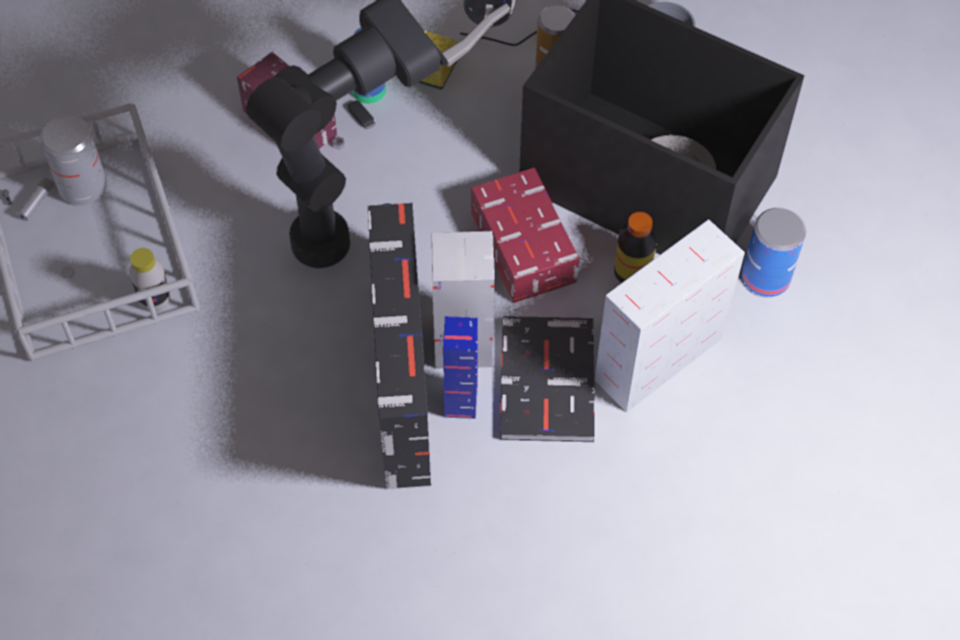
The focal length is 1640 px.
what depth is the box at (525, 235) at
7.1 feet.

For this image, is the can at (73, 160) less than 10 feet away from the camera? Answer yes or no.
Yes.

the depth at the point at (160, 378)?
6.9 feet.

What's the distance to the bottle at (148, 277) from the camera position?
6.9 feet.

From where this photo was taken, how far away is the point at (448, 36)?
7.9 feet.

How far does the camera sit from the book at (547, 379)?
6.9 feet.

Give me the range from the camera to the point at (303, 440).
6.8 feet.

